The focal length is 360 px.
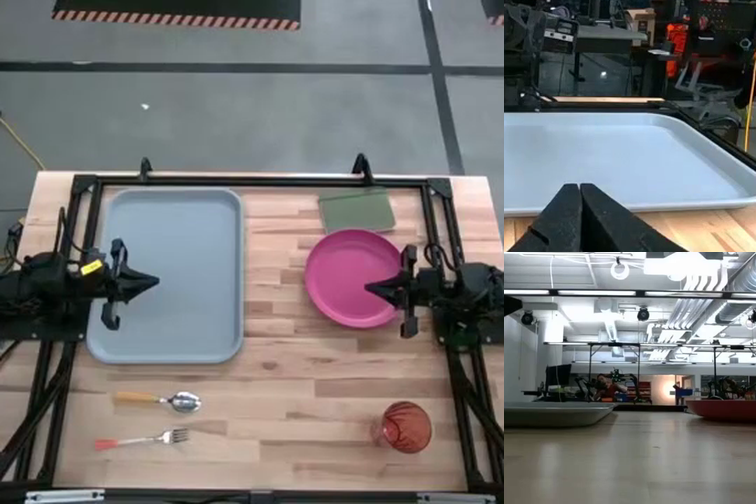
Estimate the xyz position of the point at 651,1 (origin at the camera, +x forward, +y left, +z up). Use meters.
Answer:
(3.688, -0.189, 1.218)

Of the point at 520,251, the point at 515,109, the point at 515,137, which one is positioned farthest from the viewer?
the point at 515,109

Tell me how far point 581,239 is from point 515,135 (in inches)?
23.12

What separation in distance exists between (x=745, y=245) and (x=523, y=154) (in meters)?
0.337

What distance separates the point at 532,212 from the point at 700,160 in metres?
0.338

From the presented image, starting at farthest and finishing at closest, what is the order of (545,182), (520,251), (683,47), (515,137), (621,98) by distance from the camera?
(683,47) → (621,98) → (515,137) → (545,182) → (520,251)

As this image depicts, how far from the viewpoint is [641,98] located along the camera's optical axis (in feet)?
3.028

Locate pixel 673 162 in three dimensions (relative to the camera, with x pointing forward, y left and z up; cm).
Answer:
(61.6, -6.7, -5.9)

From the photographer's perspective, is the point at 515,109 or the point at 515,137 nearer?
the point at 515,137

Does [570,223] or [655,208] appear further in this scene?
[655,208]

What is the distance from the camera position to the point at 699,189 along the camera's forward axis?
1.751ft

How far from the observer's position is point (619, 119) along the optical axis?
2.453 ft

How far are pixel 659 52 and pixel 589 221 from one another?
2444 mm

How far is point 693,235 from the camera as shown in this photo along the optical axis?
426 millimetres

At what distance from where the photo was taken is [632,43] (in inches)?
46.83

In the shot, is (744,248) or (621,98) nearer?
(744,248)

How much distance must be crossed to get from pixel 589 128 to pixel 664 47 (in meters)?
1.974

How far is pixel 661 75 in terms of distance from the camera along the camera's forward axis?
2.725 meters

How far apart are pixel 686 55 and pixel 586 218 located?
7.884ft

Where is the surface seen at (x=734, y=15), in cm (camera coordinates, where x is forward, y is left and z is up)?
(237.7, -60.6, 66.9)

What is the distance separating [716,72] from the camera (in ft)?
9.114

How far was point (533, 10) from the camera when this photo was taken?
0.562 meters

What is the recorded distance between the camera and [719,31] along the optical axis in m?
2.375
